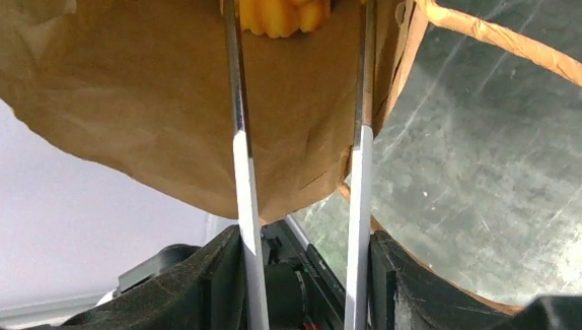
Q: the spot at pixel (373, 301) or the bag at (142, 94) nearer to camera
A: The spot at pixel (373, 301) is nearer.
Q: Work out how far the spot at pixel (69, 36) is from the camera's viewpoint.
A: Roughly 0.208 m from the viewpoint.
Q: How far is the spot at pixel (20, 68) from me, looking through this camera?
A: It's roughly 0.187 m from the lens.
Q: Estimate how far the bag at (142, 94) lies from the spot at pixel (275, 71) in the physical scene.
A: It comes to 0.071 m.
